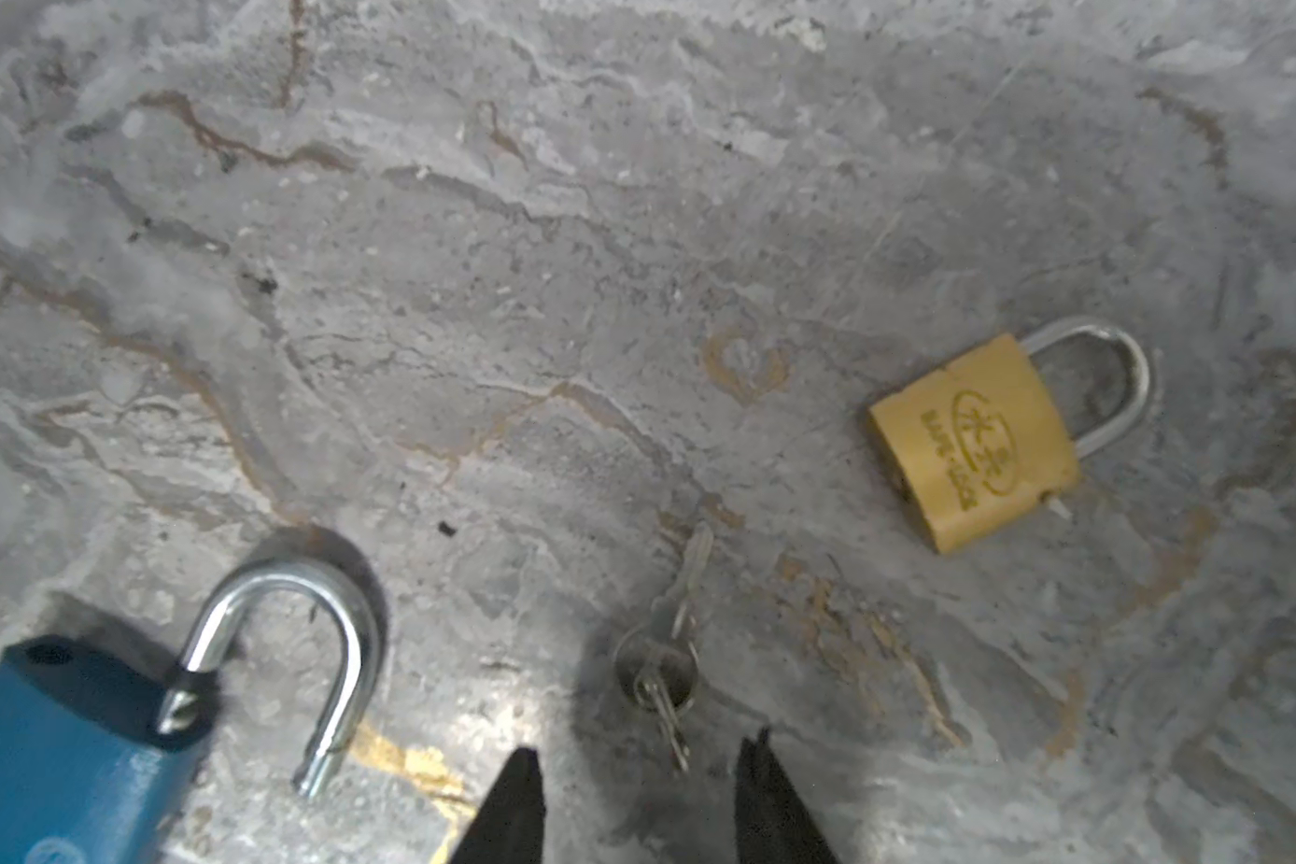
1. Dragging the brass padlock seen at <974, 444> to the left in the image: away from the centre or toward the centre?
Toward the centre.
2. If the photo were rotated 90 degrees clockwise, would the brass padlock seen at <974, 444> appear below or above the blue padlock seen at <57, 813>?
Below.
3. If an object sitting exactly at the photo's centre swapped places with the blue padlock seen at <57, 813>, which way would the blue padlock seen at <57, 813> move, right or left?
Right.
